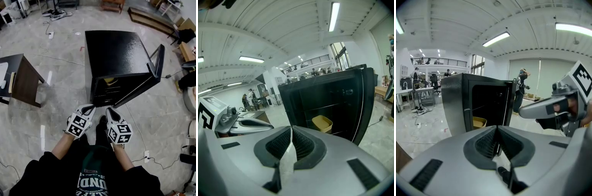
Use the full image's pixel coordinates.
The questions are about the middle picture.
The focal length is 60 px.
Seen from the camera, the yellow container at (322, 123) lies at a depth of 45 centimetres.
The scene depth at the spot at (244, 127) is 10 centimetres.
The segment joining the spot at (285, 121) and the spot at (295, 105) has a length of 169 centimetres.
Checking the spot at (281, 117) against the spot at (285, 121), the one with less depth is the spot at (285, 121).
